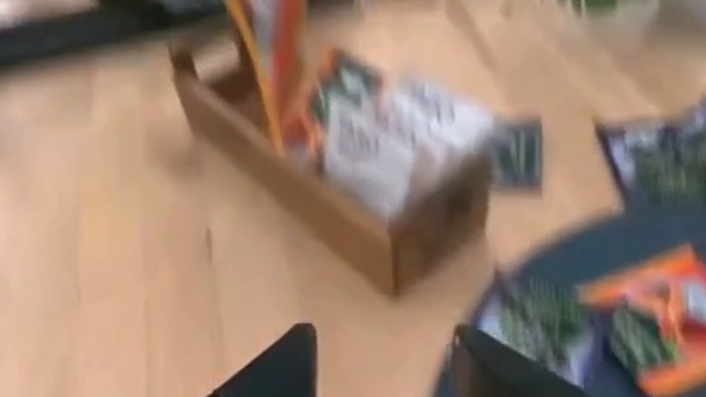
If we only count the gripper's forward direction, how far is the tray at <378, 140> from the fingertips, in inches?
Roughly 8.4 inches ahead of the tips.
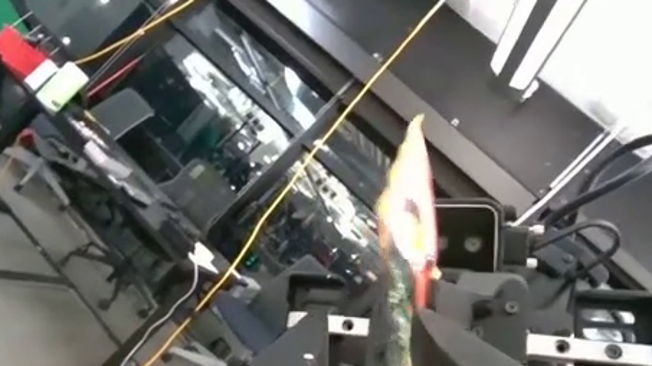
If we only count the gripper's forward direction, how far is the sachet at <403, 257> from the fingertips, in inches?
Roughly 0.7 inches ahead of the tips.
